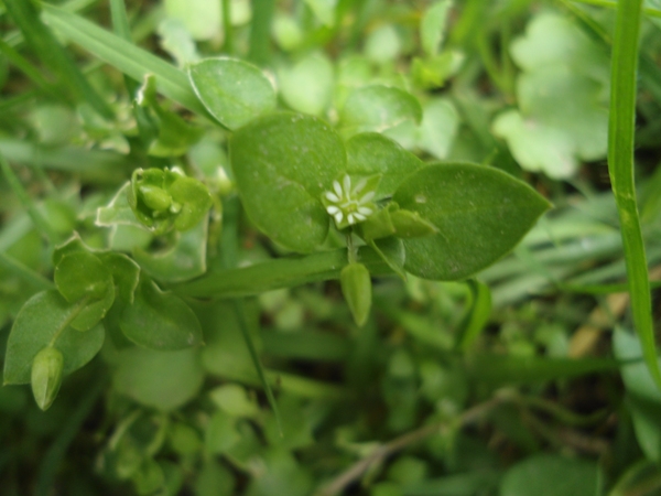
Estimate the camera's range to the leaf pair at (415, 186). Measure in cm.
6.8 centimetres

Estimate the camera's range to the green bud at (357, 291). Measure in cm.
6.6 centimetres

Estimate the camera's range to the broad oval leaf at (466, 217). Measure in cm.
6.7 centimetres

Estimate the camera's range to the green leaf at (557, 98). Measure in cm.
10.5 centimetres

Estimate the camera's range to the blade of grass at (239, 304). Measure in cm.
8.4 centimetres

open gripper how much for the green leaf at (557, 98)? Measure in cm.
1.3 centimetres

